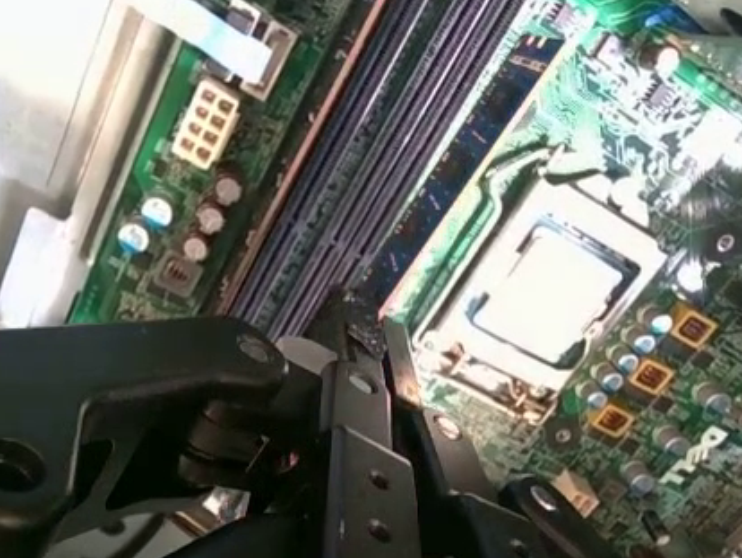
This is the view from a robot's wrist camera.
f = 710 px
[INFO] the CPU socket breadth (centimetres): 6.6
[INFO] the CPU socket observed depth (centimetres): 19.9
